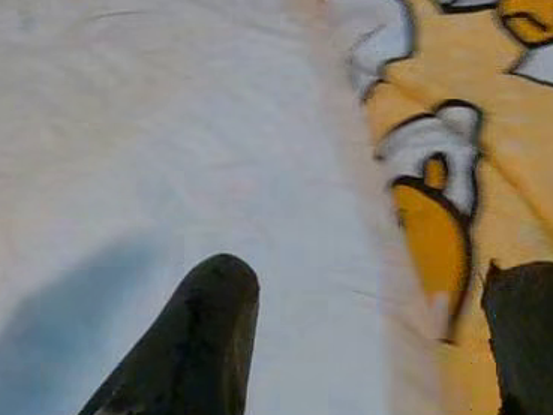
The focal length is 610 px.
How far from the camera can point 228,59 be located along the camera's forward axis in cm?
49.8

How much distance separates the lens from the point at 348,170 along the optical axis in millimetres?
349

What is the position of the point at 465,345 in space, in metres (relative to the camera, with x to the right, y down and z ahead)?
(0.069, 0.051, 0.213)

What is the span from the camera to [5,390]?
0.289m

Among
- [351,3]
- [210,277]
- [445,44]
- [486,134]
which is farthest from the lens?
[351,3]

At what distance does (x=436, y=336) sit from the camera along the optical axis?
0.819ft

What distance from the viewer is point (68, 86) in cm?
52.9

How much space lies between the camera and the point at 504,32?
34.2cm

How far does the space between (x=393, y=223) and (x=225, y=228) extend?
9.4 cm

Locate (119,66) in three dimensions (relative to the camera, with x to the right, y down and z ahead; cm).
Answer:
(-13.6, -12.1, 53.6)

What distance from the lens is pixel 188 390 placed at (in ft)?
0.220

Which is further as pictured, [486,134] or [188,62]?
[188,62]

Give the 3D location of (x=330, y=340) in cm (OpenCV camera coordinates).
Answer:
(2.4, 6.0, 26.2)

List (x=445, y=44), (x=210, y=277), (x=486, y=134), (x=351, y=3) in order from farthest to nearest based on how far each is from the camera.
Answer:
1. (x=351, y=3)
2. (x=445, y=44)
3. (x=486, y=134)
4. (x=210, y=277)

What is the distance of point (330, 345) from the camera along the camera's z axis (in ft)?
0.855

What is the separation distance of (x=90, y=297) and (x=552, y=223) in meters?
0.231

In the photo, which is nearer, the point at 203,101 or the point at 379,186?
the point at 379,186

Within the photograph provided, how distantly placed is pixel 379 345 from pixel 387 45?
200 millimetres

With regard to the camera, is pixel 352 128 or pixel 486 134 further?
pixel 352 128

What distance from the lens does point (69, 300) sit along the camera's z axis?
323 mm

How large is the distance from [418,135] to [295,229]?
0.082 m

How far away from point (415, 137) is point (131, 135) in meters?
0.223

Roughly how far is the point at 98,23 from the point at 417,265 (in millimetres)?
485
